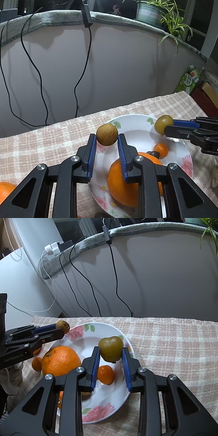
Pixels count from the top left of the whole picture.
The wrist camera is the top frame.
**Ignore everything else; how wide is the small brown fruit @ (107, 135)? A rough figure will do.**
approx. 24 millimeters

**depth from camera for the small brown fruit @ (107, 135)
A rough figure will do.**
approx. 116 millimeters

